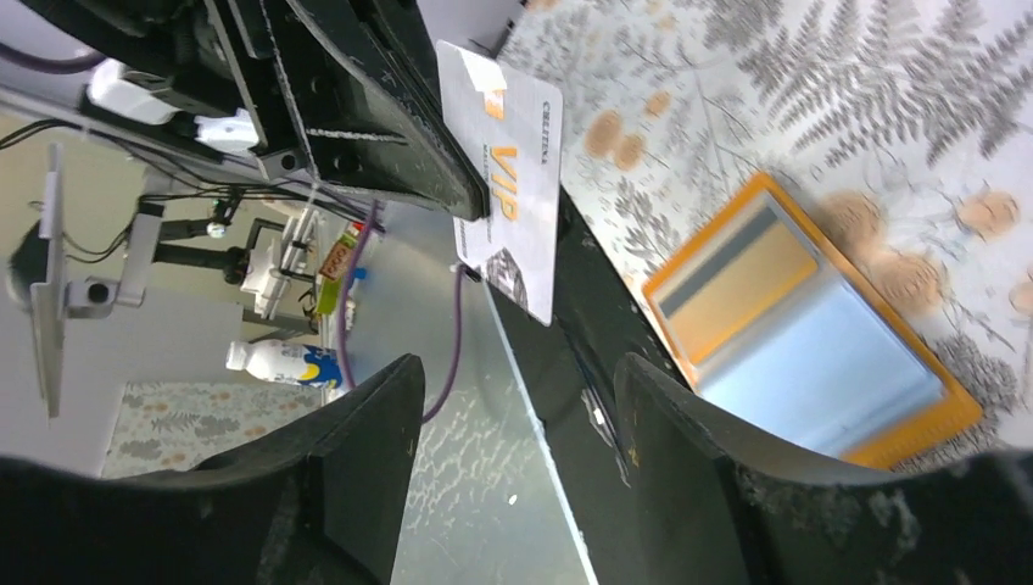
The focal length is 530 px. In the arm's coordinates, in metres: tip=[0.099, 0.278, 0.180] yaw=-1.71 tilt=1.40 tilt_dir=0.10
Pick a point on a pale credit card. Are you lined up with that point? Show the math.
Pale credit card: pixel (500, 104)
Going straight down, the gripper lands at: (812, 419)
Error right in the picture ~ 0.019 m, after correcting for the viewing angle (in raw pixels, the point is left of the landing spot)
Error up in the picture ~ 0.068 m
Picture right, in the arm's axes = (cos(yaw), sin(yaw)) = (cos(-1.71), sin(-1.71)) = (-0.139, -0.990)
Picture up, in the arm's axes = (-sin(yaw), cos(yaw)) = (0.990, -0.139)
Move = error right * picture right + error up * picture up = 0.019 * (-0.139, -0.990) + 0.068 * (0.990, -0.139) = (0.065, -0.028) m
Goal = tip + move = (0.099, 0.278) + (0.065, -0.028) = (0.164, 0.250) m
Distance to move = sqrt(0.065**2 + (-0.028)**2) = 0.071 m
Lined up (within 0.02 m)? 0.071 >= 0.02, so no
